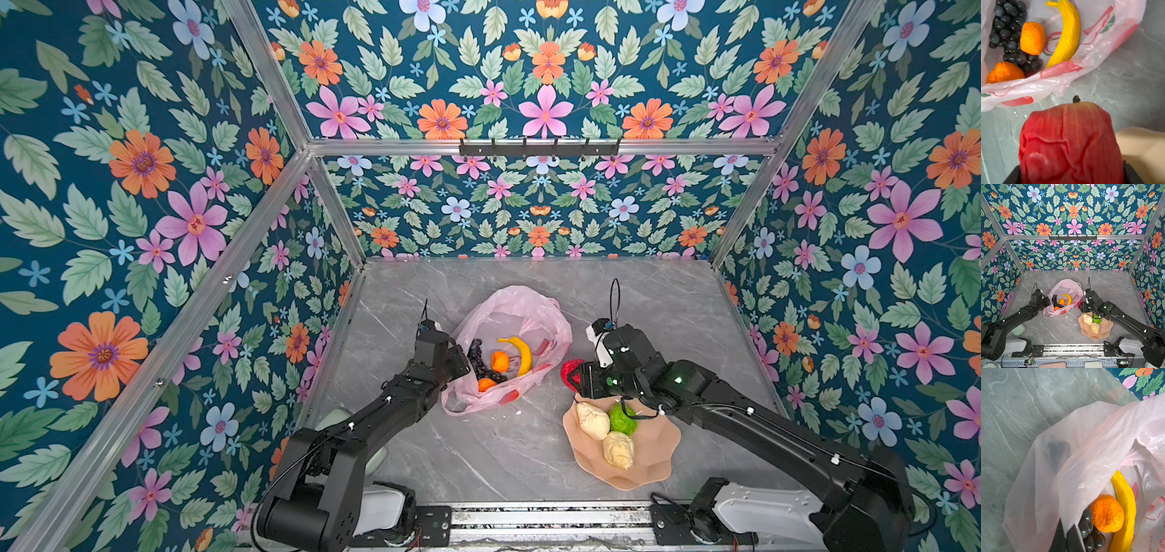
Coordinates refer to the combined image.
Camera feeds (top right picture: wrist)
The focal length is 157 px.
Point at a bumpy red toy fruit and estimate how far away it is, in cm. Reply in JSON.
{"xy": [1069, 142], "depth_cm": 7.6}
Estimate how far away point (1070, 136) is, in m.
0.08
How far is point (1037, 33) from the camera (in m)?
0.27
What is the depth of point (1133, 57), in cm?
24.7
